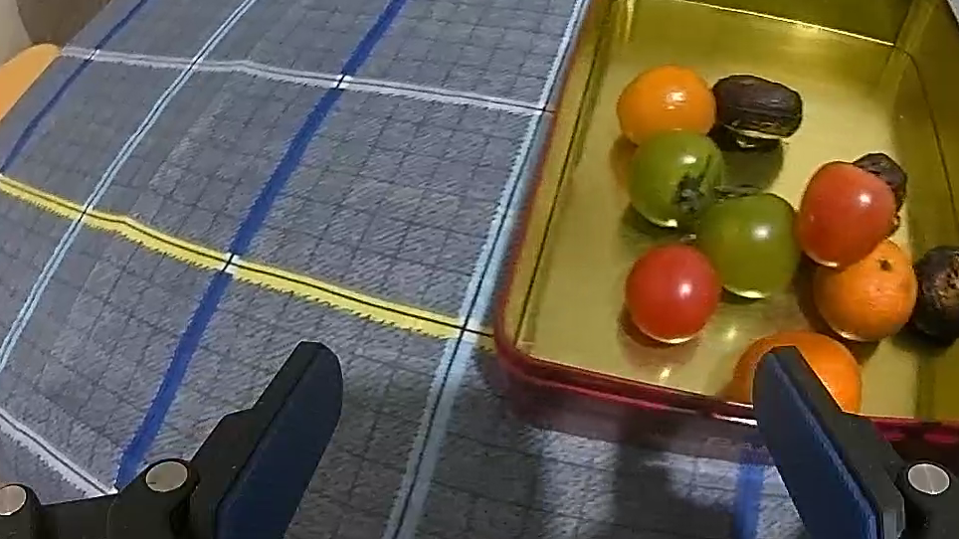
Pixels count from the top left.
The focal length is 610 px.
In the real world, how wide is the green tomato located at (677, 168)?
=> 1.3 inches.
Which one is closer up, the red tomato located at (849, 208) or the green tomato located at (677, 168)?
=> The red tomato.
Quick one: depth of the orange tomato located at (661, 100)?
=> 9.1 inches.
